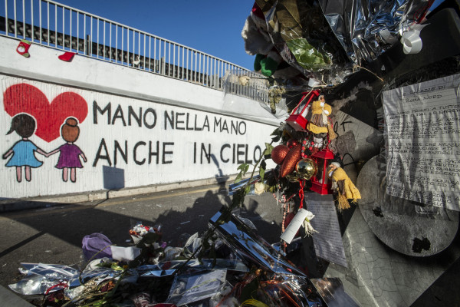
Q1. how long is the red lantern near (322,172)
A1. 13.4 centimeters

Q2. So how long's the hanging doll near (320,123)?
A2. 16.2 centimeters

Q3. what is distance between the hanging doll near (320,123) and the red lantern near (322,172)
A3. 14.4 centimeters

